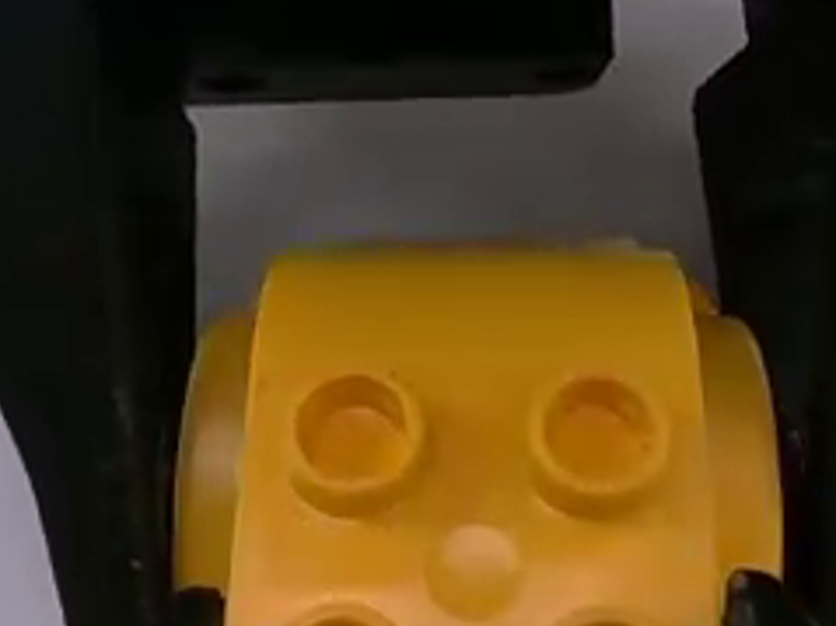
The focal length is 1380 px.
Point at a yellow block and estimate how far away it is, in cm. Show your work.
Location: (480, 484)
Opposite edges: (229, 617), (718, 617)
Apparent size = 718 - 229 = 489 px
True size ≈ 3.2 cm
Depth = focal length · true size / apparent size = 1380 · 3.2 / 489 = 9.0 cm
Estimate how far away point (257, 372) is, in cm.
9.8
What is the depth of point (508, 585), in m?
0.090
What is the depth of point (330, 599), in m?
0.089
